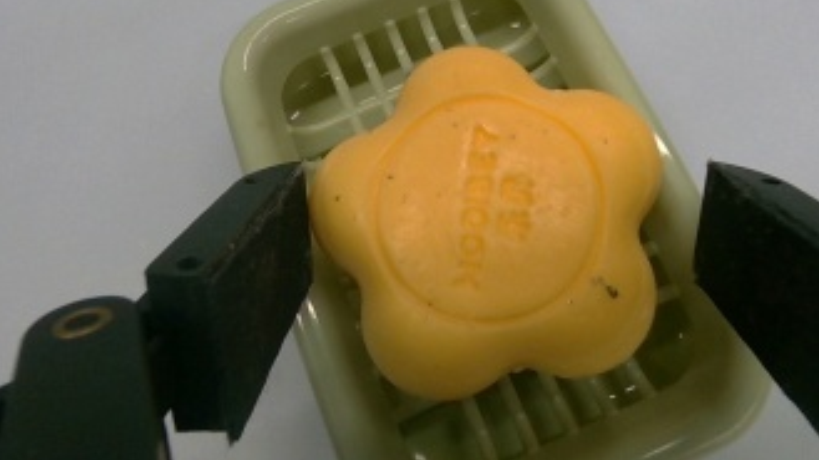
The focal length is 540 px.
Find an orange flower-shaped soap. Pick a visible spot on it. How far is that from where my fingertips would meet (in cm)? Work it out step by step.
Where the fingertips would meet: pixel (491, 200), depth ≈ 11.4 cm
Orange flower-shaped soap: pixel (479, 202), depth ≈ 7.6 cm
Forward = object depth - fingertip depth = 7.6 - 11.4 = -3.8 cm
Right of the fingertips ≈ -0.5 cm
Down from the fingertips ≈ -0.2 cm
Total distance = sqrt(forward^2 + right^2 + down^2) = sqrt((-3.8)^2 + (-0.5)^2 + (-0.2)^2) = 3.8 cm
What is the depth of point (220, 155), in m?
0.151
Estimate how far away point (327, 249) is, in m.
0.083
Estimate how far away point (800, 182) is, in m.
0.139
